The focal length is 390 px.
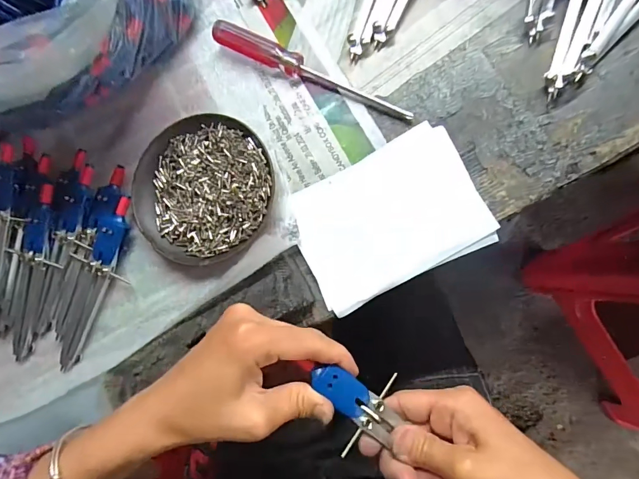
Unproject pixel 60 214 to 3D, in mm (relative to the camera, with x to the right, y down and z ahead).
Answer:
(-219, -22, 331)

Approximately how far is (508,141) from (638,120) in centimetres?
7.8

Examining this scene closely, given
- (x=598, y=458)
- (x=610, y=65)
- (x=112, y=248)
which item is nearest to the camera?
(x=610, y=65)

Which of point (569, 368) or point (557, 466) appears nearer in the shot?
point (557, 466)

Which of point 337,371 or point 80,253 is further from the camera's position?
point 80,253

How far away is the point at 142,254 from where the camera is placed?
1.072 feet

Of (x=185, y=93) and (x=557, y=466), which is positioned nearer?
(x=557, y=466)

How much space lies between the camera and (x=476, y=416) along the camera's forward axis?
228mm

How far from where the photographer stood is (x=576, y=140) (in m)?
0.264

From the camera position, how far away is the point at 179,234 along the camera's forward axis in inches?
12.19

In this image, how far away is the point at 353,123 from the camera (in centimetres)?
30.5

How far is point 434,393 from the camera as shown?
25.0 centimetres

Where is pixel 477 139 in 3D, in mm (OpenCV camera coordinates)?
(114, -72, 282)

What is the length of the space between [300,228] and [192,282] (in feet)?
0.316

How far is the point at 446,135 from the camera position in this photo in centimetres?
28.6

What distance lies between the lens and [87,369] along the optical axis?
0.327 metres

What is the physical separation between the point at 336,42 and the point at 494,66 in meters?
0.122

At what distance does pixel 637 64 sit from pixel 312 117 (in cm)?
22.4

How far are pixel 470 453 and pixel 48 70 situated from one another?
0.346 meters

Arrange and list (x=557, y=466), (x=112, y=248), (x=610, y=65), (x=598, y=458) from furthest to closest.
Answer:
(x=598, y=458), (x=112, y=248), (x=610, y=65), (x=557, y=466)

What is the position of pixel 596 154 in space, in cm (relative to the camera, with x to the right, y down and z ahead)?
(18.4, -5.6, 25.9)

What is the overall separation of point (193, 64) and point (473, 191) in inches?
10.20

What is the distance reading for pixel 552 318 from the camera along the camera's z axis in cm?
79.5
